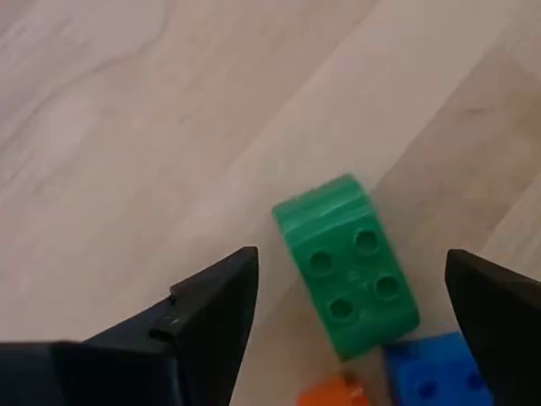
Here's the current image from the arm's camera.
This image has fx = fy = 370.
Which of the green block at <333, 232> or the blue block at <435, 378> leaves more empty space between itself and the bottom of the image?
The green block
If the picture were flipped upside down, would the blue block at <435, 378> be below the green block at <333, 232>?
No
